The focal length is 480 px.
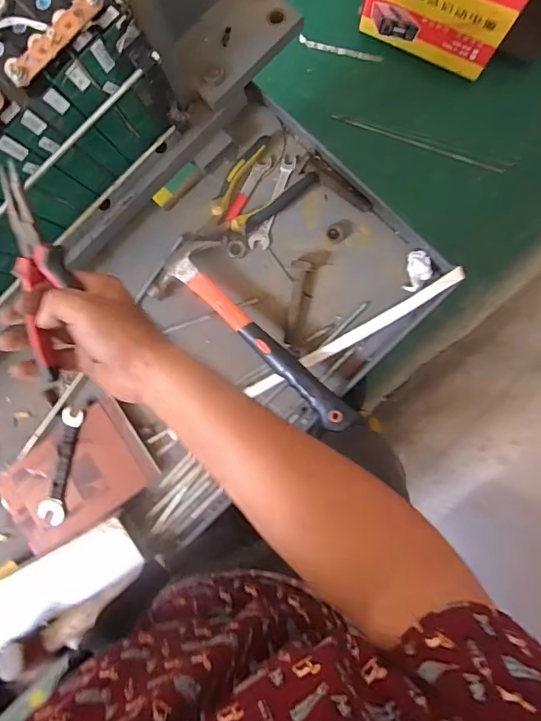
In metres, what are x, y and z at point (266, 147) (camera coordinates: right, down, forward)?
(-0.006, -0.311, 0.661)

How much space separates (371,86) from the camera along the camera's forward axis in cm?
130.7

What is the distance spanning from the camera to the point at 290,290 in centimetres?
67.7

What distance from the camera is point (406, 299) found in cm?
66.0

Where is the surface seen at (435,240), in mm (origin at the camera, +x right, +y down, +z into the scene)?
(497, -372, 1460)

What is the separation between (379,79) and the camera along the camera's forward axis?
4.234 ft

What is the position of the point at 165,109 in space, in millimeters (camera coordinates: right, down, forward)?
(-127, -303, 535)

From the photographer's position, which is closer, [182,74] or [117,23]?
[117,23]

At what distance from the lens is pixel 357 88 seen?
4.325 feet

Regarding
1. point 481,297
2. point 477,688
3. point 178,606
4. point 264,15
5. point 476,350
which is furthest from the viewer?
point 481,297

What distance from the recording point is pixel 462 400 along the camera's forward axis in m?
1.254

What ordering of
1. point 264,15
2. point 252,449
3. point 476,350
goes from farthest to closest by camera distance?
1. point 476,350
2. point 264,15
3. point 252,449

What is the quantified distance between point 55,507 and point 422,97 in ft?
4.344

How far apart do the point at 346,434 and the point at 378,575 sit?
0.588m

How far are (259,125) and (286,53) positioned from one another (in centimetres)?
80.3

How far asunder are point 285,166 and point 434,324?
925 mm

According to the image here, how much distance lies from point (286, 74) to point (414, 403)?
992mm

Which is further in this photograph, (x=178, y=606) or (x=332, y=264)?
(x=332, y=264)

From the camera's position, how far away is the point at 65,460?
0.696 metres

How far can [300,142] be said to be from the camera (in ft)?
2.227

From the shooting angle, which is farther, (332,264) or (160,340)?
(332,264)

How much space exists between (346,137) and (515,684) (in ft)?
4.653

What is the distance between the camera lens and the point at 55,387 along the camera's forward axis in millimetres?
712
